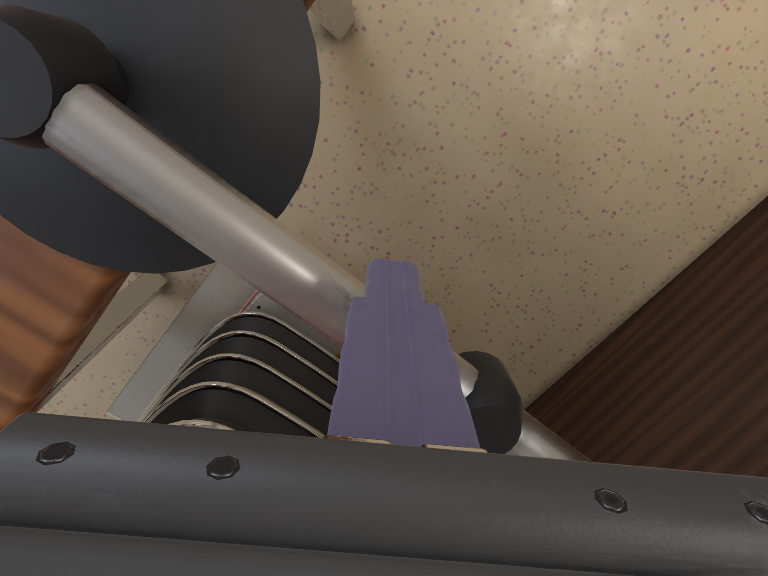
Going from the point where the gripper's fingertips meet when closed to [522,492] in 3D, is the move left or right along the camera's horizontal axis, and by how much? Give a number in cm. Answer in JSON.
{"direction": "right", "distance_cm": 1.8}

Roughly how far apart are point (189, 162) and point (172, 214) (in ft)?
0.081

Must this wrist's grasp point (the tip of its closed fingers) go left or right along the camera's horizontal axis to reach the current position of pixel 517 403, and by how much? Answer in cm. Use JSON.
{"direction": "right", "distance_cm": 6.9}

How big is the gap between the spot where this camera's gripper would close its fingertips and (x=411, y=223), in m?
0.945

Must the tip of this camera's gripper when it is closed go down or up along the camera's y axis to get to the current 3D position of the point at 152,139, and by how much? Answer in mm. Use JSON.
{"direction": "up", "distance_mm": 63}

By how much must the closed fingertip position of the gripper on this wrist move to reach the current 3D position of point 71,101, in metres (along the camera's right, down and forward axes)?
(-0.130, -0.074, -0.018)

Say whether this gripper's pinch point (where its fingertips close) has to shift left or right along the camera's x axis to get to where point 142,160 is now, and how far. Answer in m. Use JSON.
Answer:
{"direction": "left", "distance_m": 0.105}

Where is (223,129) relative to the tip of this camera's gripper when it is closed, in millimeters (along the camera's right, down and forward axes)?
(-94, -88, 57)

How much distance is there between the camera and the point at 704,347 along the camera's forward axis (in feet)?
3.351

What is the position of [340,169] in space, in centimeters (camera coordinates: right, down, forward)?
(-10.0, -27.4, 108.4)

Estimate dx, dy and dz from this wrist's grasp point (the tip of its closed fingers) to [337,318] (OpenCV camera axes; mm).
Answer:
(-26, 16, 20)

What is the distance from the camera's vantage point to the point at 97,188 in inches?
10.77

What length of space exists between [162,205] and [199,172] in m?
0.022

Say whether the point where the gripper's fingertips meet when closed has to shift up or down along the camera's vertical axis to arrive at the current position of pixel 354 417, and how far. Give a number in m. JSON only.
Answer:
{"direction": "down", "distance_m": 0.029}

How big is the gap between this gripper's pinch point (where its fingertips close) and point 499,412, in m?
0.095

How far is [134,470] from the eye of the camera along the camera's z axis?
0.067m

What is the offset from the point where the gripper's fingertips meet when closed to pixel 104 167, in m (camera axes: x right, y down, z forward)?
(-0.121, -0.050, -0.010)

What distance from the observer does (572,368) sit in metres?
1.307

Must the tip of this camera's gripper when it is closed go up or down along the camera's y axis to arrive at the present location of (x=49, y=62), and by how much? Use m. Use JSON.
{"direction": "up", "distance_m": 0.087}

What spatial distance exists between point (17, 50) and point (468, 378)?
0.243 metres
